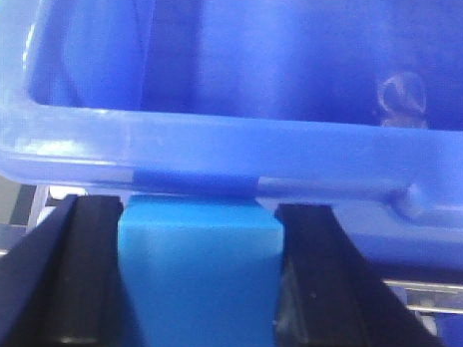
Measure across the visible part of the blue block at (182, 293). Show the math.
Actual size ≈ 3.2 cm
Opposite edges: (121, 292), (277, 295)
Size in pixels = sqrt((277 - 121)^2 + (295 - 292)^2) = 156 px
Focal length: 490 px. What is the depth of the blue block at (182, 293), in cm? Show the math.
Depth = focal length * actual size / size in pixels = 490 * 3.2 / 156 = 10.1 cm
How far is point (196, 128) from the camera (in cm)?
12.8
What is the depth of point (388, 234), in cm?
15.7
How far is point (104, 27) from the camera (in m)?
0.212
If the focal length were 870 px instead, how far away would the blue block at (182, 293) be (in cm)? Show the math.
Depth = focal length * actual size / size in pixels = 870 * 3.2 / 156 = 17.8 cm
